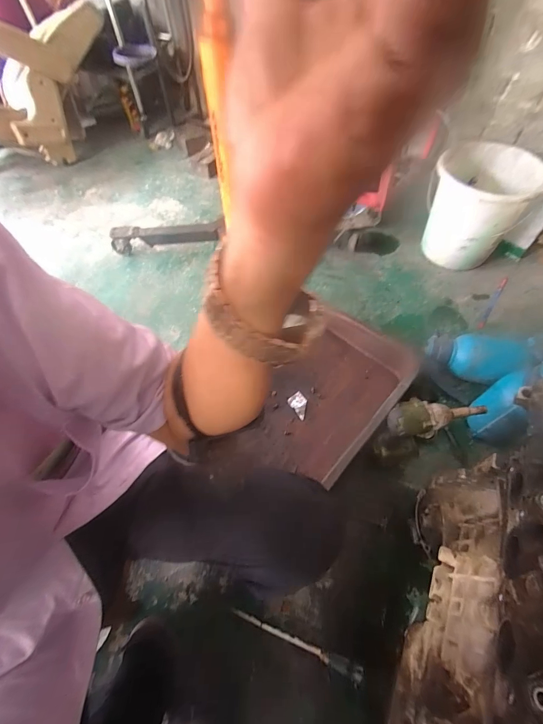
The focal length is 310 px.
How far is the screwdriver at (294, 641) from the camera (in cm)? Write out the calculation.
Edge pixels: (235, 609), (362, 682)
Actual size across the line of sight ≈ 29.4 cm
Size in pixels = √((362 − 235)² + (682 − 609)²) = 146 px
Depth = focal length × actual size / size in pixels = 310 × 29.4 / 146 = 62.4 cm
